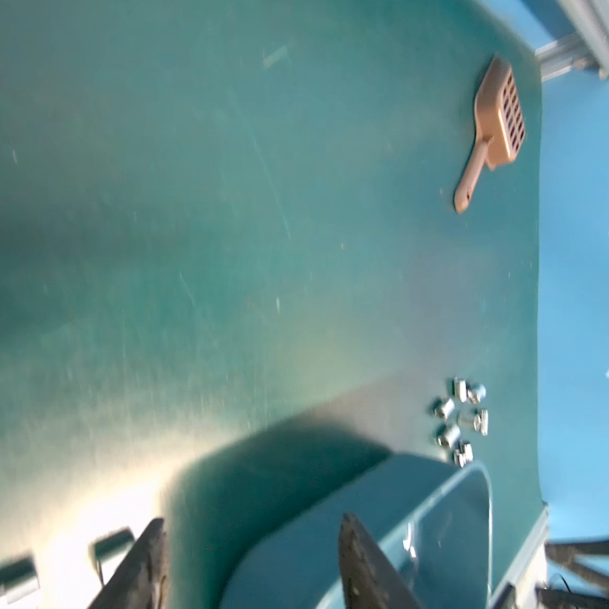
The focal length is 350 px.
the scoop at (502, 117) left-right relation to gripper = right
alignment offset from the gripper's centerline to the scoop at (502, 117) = right 10.3 inches; up 3.7 inches
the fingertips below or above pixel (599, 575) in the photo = above
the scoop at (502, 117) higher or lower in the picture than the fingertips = higher
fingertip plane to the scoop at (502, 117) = 13.9 inches
